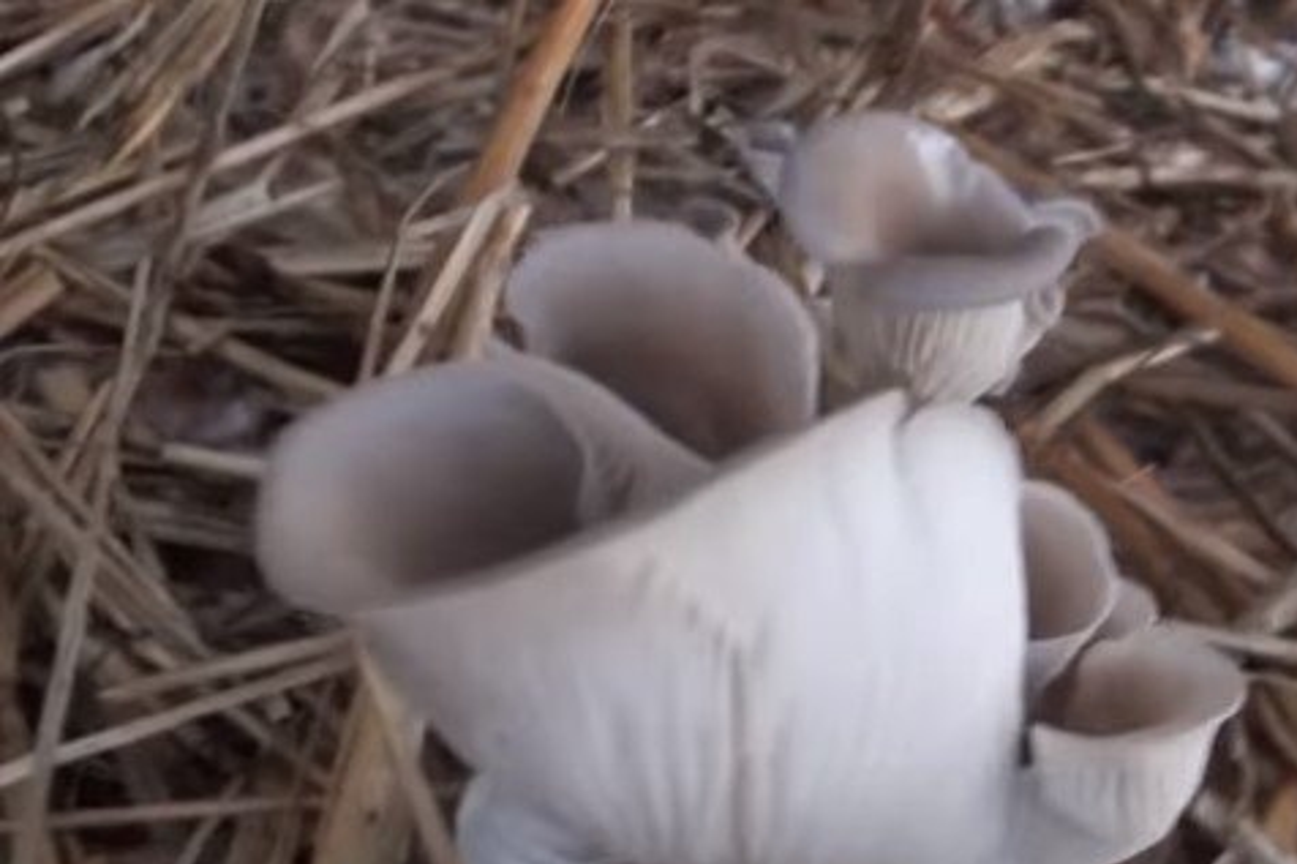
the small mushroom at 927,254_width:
40 millimeters
